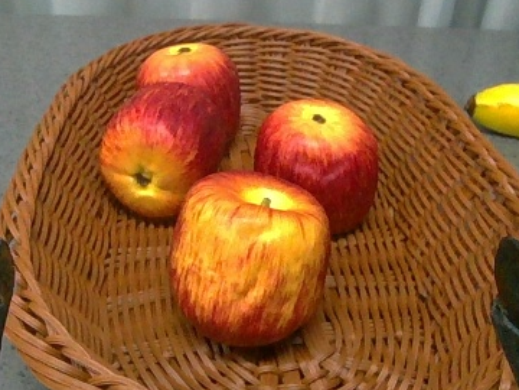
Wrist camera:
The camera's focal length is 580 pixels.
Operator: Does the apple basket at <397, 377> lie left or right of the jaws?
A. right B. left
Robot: A. right
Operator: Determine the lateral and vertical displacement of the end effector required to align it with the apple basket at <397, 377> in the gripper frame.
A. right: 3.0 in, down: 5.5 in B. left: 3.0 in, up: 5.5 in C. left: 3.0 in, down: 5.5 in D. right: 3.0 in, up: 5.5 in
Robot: A. right: 3.0 in, down: 5.5 in
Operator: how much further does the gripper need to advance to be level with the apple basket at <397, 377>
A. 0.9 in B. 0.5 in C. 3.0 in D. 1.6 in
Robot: C. 3.0 in
